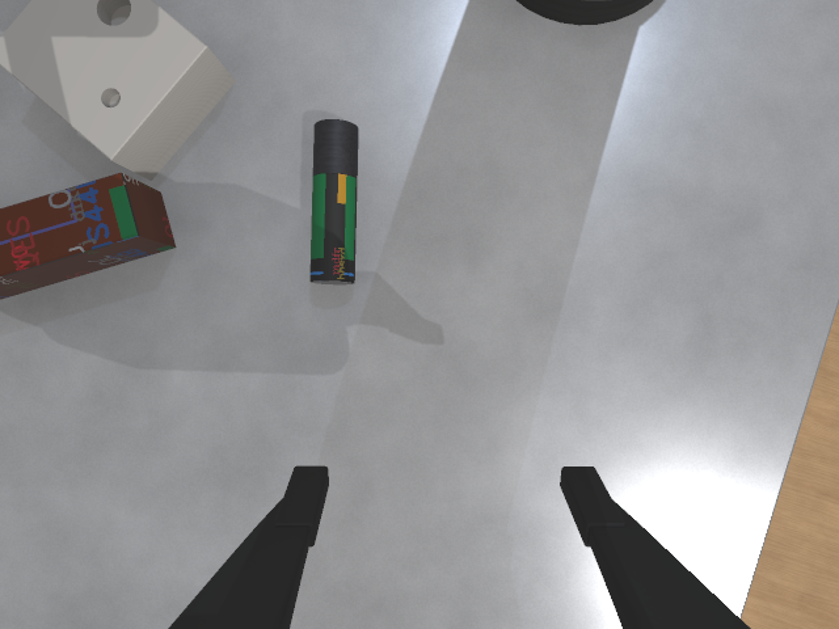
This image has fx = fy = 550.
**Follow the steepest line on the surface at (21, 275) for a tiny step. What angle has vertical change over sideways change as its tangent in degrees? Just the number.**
88

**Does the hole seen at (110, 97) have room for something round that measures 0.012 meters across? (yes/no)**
no

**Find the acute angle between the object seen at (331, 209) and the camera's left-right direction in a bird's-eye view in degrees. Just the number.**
89

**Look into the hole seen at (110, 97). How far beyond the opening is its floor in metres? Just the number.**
0.005

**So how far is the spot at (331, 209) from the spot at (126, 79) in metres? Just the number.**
0.091

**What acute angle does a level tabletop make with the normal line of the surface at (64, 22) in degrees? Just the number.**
90

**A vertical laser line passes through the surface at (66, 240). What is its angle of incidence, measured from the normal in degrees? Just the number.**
0

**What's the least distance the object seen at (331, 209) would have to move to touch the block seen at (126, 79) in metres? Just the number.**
0.044

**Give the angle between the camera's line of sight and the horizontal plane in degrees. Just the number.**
87

